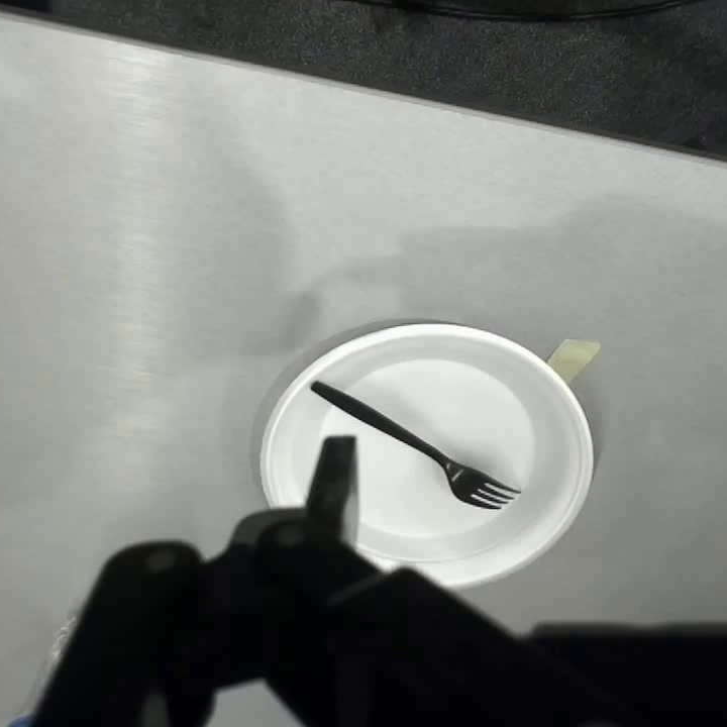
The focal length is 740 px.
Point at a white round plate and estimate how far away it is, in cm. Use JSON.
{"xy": [445, 377], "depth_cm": 49.2}
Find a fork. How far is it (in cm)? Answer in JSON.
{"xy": [473, 486], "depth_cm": 52.3}
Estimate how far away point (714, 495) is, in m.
0.55
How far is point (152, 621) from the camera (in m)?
0.10
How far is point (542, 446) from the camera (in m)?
0.51
